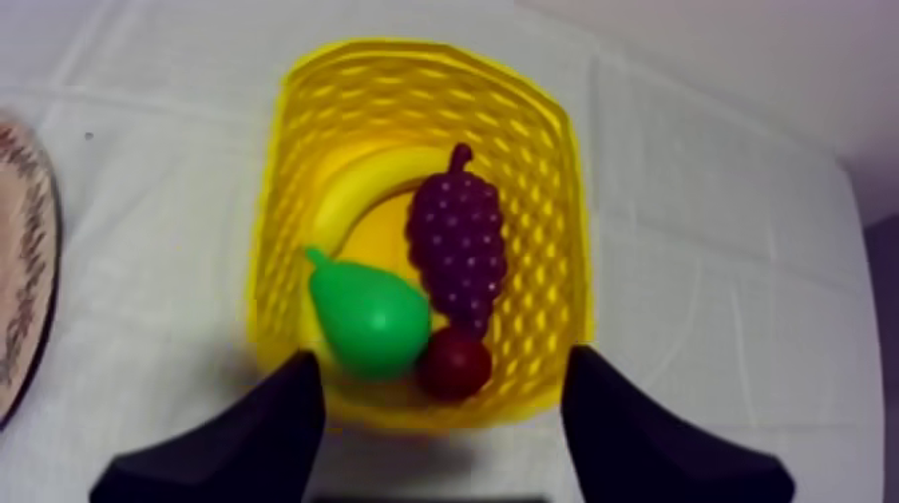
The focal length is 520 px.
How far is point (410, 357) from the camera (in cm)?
26.6
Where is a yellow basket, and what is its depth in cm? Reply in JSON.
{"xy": [379, 92], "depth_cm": 32.0}
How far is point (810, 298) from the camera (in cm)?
48.2
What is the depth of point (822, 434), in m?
0.430
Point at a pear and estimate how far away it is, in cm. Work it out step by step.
Position in the image: (372, 309)
Endpoints: (314, 306), (427, 341)
Size in pixels = √((427 − 314)² + (341 − 306)²) = 118 px
Actual size ≈ 6.2 cm
Depth = focal length × actual size ÷ size in pixels = 520 × 6.2 ÷ 118 = 27.3 cm
